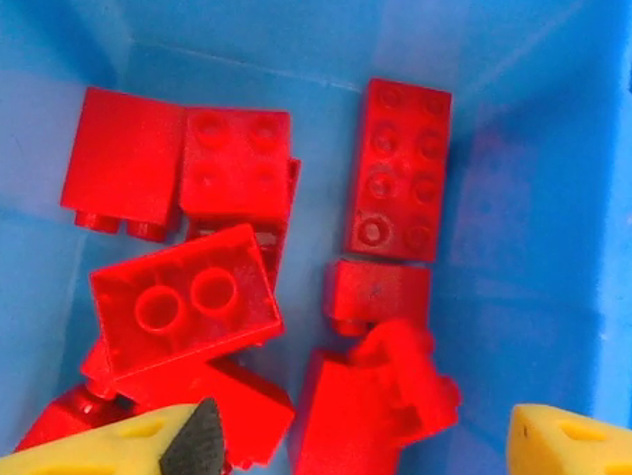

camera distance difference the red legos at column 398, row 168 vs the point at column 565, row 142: 6 centimetres
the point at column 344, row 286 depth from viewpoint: 18 centimetres
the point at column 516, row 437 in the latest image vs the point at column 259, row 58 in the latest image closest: The point at column 516, row 437 in the latest image
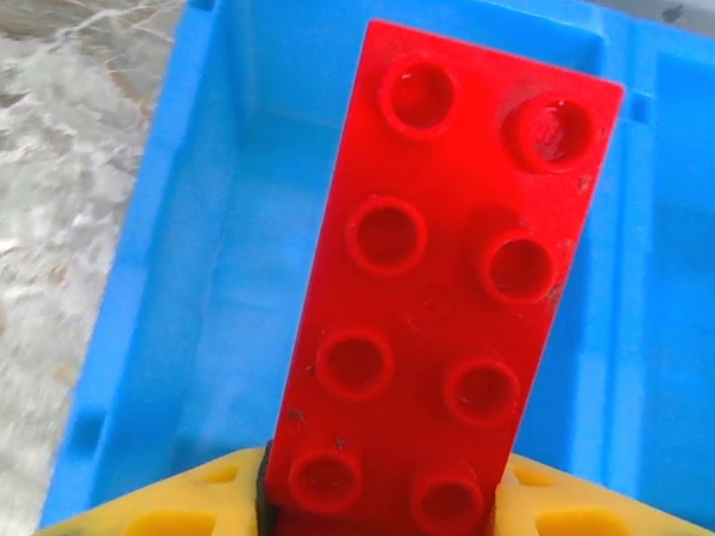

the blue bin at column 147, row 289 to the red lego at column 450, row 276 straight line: 12 centimetres
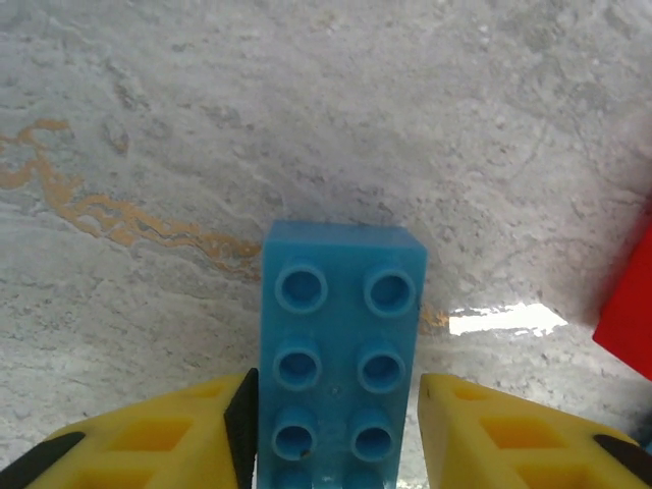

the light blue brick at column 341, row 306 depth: 8 centimetres
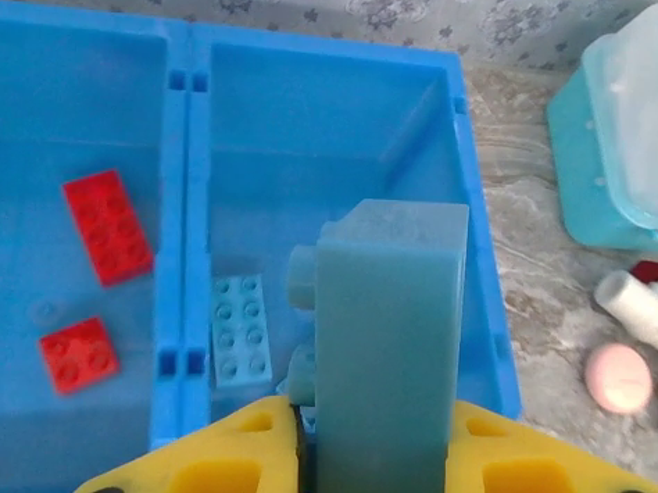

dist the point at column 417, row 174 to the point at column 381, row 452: 29 centimetres
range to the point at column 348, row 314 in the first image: 18 centimetres
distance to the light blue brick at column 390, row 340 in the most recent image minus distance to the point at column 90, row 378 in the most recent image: -23 centimetres
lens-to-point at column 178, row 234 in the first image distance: 19 centimetres
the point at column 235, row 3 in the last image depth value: 41 centimetres
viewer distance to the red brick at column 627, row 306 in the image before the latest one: 10 centimetres
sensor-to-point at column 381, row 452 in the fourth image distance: 7 centimetres
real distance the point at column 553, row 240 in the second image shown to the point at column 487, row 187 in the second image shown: 1 centimetre
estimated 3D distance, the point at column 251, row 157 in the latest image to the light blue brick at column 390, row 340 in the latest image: 33 centimetres
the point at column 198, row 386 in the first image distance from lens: 17 centimetres
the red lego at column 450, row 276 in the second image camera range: 7 centimetres
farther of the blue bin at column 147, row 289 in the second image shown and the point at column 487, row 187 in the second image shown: The blue bin at column 147, row 289 in the second image shown
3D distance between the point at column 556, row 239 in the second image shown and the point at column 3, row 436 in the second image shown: 26 centimetres
